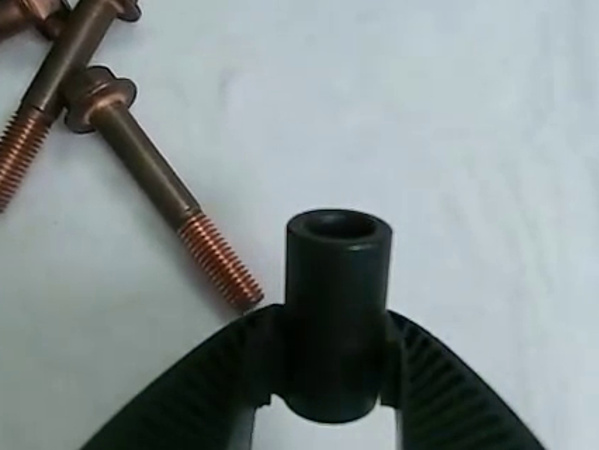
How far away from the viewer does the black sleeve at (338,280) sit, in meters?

0.11

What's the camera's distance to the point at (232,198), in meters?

0.18

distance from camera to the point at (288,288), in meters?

0.12

